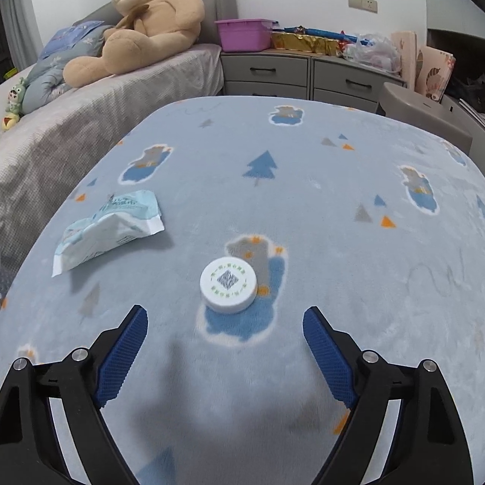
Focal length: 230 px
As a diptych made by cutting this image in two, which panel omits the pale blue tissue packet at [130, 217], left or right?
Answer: right
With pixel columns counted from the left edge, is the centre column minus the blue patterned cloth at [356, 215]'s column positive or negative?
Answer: negative
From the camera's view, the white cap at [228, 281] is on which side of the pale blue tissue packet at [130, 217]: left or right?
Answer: right
